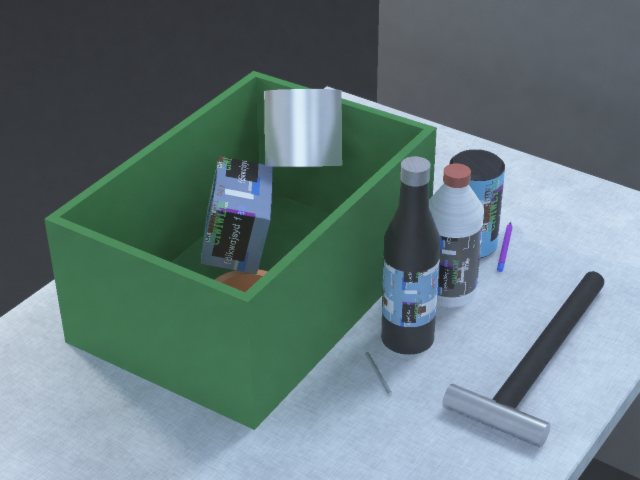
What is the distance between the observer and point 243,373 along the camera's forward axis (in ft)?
4.048

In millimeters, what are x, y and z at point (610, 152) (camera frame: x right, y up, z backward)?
(428, 129, -1815)

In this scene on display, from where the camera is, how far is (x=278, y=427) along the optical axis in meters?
1.276

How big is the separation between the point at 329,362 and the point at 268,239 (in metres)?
0.238

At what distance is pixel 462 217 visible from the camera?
136.3cm

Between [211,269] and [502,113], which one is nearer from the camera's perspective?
[211,269]

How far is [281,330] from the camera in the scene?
125.3 cm

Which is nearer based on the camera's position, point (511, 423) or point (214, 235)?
point (511, 423)

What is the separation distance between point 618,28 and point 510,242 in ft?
1.264

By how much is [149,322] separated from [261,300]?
0.486 feet

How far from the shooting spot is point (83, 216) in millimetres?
1324

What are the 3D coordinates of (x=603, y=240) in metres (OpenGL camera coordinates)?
(0.354, -0.001, -1.537)

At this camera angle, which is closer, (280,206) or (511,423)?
(511,423)

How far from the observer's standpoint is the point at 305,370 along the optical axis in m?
1.334

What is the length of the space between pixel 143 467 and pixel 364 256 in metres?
0.338

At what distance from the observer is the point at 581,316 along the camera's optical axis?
55.19 inches

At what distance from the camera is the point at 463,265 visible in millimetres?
1398
